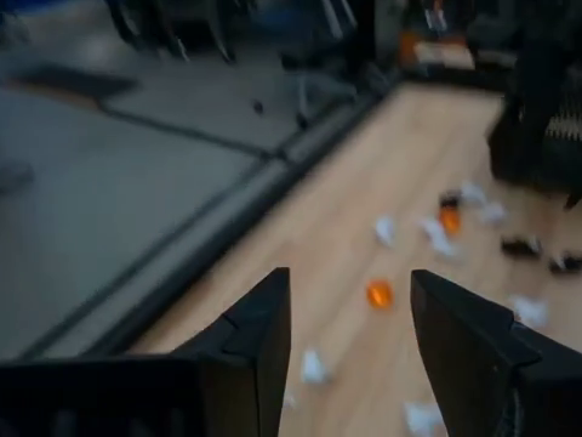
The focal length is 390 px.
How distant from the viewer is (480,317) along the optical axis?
0.075 m

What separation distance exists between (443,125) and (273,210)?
280 millimetres

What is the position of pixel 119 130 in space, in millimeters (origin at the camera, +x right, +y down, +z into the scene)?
(-1139, -589, 2757)

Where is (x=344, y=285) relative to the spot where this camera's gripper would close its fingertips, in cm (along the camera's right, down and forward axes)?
(2.7, 4.0, 23.9)

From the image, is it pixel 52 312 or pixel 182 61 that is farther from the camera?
pixel 182 61

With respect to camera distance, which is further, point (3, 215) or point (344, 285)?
point (3, 215)

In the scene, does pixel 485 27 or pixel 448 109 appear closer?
pixel 485 27

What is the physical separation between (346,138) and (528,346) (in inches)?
19.71

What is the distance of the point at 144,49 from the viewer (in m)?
4.082

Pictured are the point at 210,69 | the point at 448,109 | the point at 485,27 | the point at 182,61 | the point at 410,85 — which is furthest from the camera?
the point at 182,61

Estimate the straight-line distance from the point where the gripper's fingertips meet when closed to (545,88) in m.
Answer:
0.216

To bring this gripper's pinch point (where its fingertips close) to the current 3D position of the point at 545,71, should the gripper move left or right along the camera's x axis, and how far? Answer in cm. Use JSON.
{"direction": "right", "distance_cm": 14.0}

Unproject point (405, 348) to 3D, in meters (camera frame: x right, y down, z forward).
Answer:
(0.087, 0.099, 0.290)

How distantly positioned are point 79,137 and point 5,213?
0.777 meters

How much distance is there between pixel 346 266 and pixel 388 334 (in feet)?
0.267

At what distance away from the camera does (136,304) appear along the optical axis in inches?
13.63

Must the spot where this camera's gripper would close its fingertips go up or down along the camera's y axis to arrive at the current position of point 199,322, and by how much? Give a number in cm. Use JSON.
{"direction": "down", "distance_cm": 6.8}

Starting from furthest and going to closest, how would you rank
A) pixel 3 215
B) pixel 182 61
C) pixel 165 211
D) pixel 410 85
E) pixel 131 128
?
pixel 182 61 → pixel 131 128 → pixel 3 215 → pixel 165 211 → pixel 410 85

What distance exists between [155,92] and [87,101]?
0.530 meters

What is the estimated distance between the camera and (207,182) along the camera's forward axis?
2.116m

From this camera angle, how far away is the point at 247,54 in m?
3.675

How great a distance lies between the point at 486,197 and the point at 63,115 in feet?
11.012

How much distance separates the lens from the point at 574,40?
0.220 metres

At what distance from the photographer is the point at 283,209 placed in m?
0.446

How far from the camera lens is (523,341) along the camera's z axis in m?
0.064

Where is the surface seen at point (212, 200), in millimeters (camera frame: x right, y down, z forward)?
(-378, -86, 1982)

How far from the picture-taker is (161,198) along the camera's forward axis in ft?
6.735
